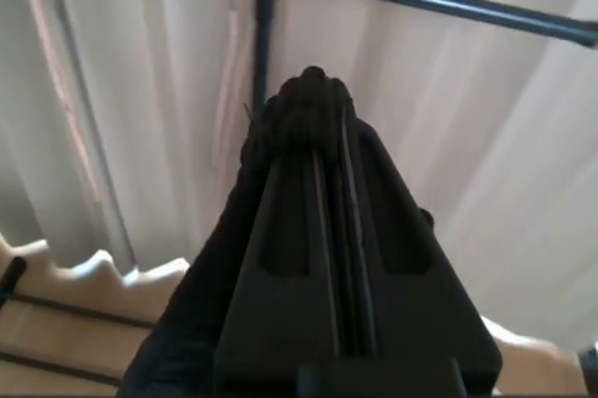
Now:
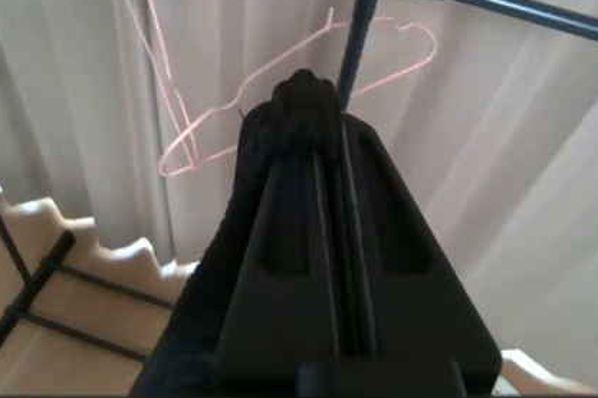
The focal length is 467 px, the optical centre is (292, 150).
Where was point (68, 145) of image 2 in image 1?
[7, 170]
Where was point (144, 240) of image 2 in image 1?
[102, 252]
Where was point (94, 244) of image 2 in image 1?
[48, 266]
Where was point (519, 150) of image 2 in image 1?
[457, 139]
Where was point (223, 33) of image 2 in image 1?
[149, 44]
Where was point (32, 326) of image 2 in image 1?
out of view
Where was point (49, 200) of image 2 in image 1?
out of view
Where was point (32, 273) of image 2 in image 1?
out of view
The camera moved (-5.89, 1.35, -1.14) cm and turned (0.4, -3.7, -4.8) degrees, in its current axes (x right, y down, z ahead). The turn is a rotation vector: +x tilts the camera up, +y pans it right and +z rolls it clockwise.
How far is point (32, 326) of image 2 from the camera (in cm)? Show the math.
Same point in image 1: out of view, so can't triangulate
Depth ≈ 133.9 cm
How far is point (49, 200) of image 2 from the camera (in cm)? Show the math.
Same point in image 1: out of view, so can't triangulate
Depth ≈ 157.2 cm
